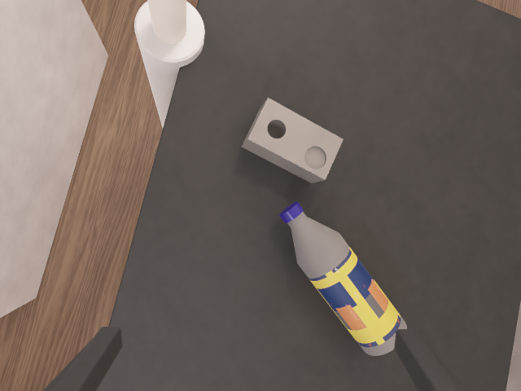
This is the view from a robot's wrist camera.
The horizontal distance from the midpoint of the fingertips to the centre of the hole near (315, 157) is 18.0 cm.
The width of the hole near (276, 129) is 2.5 cm.
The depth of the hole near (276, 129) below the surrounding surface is 3.0 cm.
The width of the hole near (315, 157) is 3.0 cm.
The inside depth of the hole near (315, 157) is 0.5 cm.
